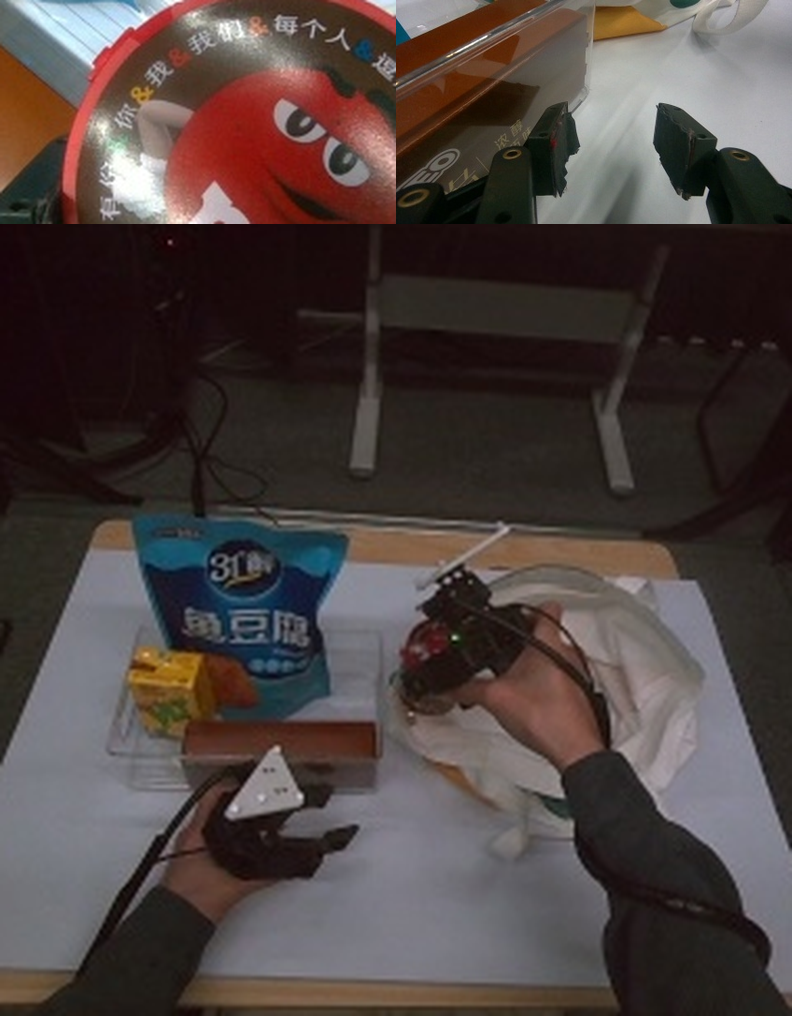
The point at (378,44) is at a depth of 7.7cm.
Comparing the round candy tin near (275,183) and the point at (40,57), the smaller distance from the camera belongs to the round candy tin near (275,183).
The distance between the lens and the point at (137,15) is 26.1cm.
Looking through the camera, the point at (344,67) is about 7.8cm away.
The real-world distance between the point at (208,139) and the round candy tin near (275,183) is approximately 1.4cm.
